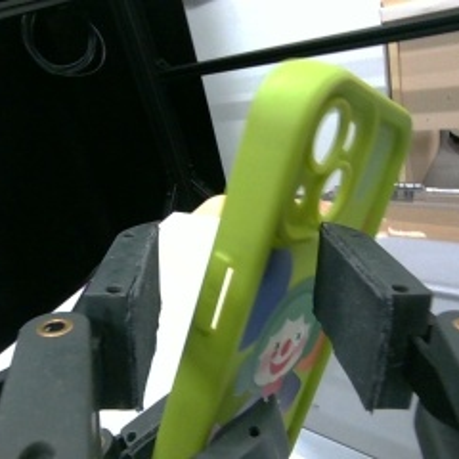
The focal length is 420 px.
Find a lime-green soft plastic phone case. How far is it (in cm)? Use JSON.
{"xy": [257, 352], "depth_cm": 11.2}
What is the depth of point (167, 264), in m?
0.520
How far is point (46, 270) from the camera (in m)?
1.413
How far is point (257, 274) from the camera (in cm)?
9.3
